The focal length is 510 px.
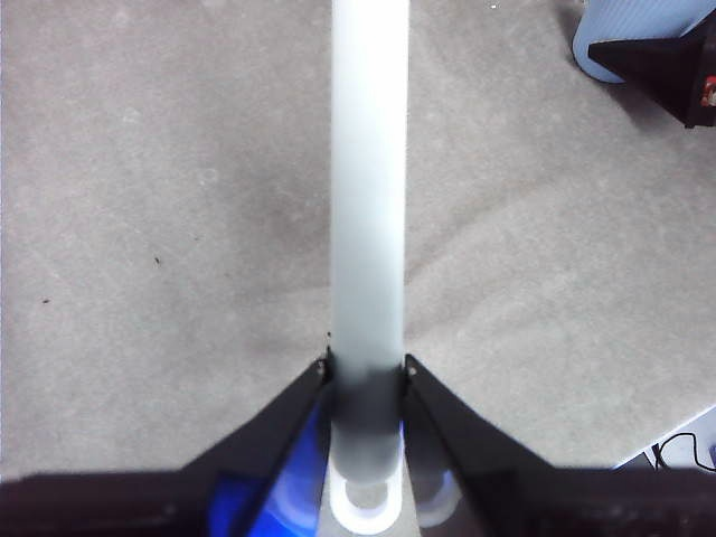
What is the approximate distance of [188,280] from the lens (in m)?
0.334

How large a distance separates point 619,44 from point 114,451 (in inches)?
16.23

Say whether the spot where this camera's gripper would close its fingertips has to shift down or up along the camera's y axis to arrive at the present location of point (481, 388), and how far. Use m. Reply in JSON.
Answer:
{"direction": "down", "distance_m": 0.049}

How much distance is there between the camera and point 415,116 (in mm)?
373

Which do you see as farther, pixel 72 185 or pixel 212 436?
pixel 72 185

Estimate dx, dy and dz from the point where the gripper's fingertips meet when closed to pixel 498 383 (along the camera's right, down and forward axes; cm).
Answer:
(8.4, 4.6, 19.1)

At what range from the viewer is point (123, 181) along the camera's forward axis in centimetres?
35.1

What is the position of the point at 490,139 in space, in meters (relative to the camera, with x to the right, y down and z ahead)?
(0.090, -0.095, 0.370)

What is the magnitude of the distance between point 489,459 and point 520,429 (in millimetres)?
258

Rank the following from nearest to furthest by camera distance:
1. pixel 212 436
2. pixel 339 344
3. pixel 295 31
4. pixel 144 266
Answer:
pixel 339 344, pixel 212 436, pixel 144 266, pixel 295 31

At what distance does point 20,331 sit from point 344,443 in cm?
29.2

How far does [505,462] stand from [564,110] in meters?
0.356

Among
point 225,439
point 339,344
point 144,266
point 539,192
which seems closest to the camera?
point 225,439

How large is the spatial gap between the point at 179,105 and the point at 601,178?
12.09 inches

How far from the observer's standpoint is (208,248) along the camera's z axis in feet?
1.115

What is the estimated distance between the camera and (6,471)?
300 mm

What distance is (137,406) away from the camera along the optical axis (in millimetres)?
312

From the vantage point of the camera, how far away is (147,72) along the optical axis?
374mm

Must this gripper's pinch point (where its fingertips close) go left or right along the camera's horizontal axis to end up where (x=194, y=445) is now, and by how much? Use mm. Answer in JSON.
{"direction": "left", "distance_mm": 104}

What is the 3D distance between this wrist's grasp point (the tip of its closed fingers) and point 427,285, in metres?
0.211

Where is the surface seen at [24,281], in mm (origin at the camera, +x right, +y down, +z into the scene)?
(-221, 8, 330)

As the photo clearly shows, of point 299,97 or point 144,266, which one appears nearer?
point 144,266

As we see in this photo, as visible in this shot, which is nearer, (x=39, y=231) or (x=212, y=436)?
(x=212, y=436)

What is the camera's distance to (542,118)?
37.6 cm

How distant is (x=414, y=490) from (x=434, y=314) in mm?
224

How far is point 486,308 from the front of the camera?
337 mm

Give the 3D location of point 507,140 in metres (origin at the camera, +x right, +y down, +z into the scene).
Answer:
(0.102, -0.094, 0.370)
